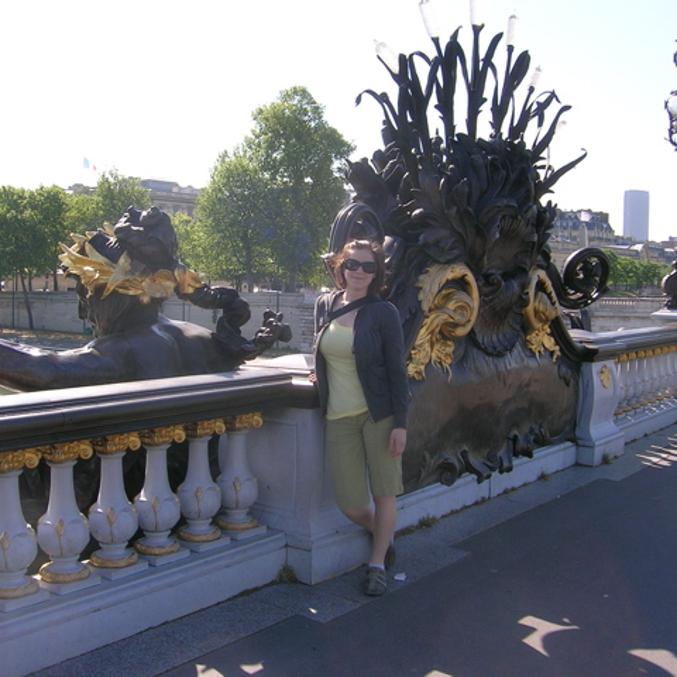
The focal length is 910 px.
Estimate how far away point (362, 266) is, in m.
4.303
